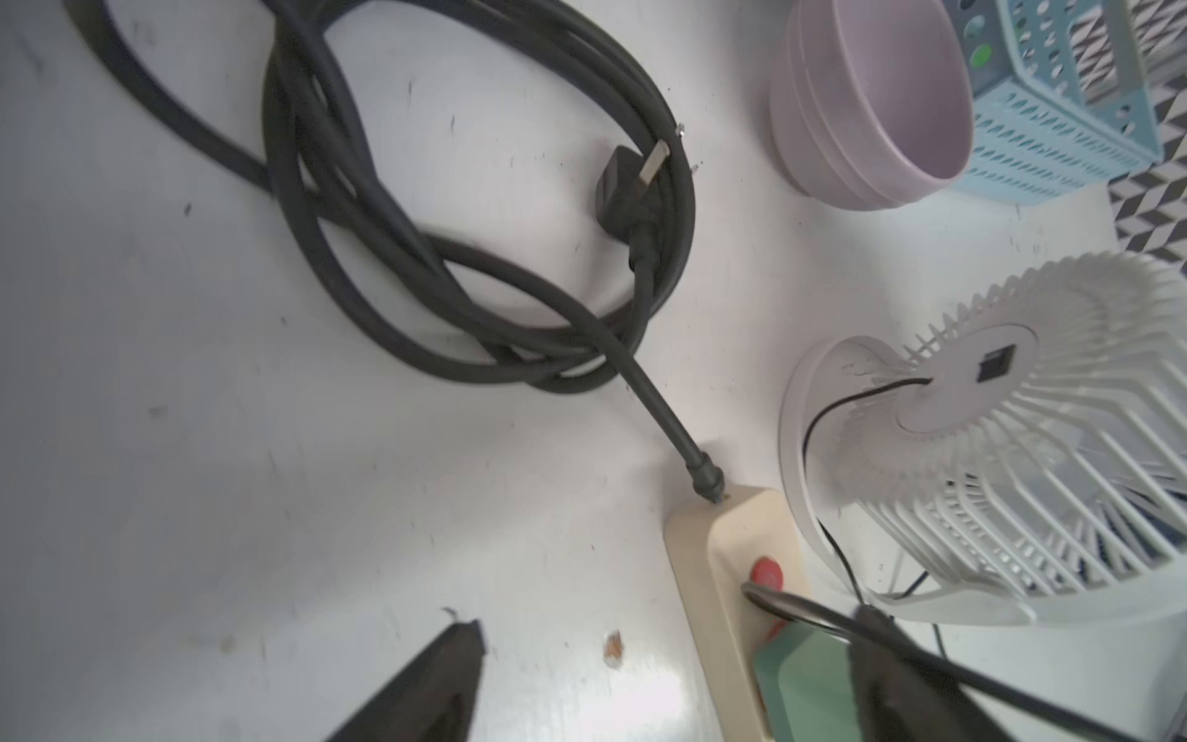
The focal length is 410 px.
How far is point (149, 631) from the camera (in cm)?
10.6
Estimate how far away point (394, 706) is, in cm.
6.7
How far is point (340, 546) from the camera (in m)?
0.127
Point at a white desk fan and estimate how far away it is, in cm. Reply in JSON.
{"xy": [1016, 467], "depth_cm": 14.5}
